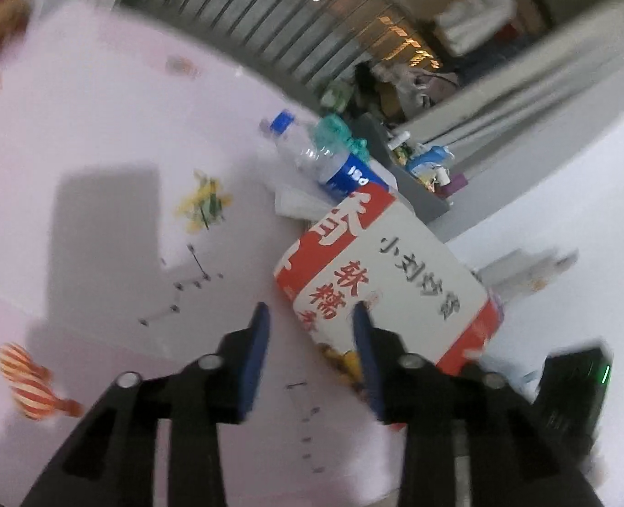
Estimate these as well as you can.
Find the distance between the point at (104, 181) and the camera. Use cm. 18
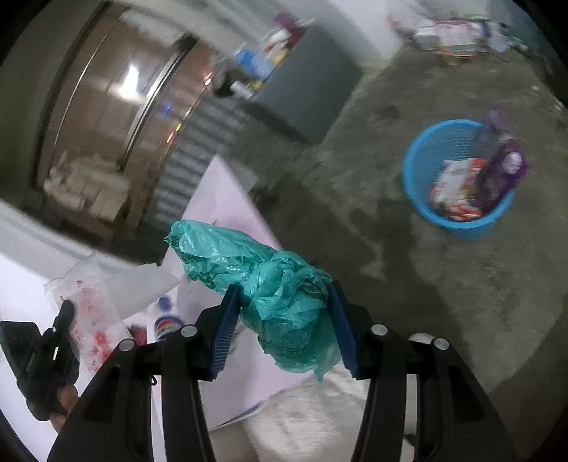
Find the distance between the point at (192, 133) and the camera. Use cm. 207
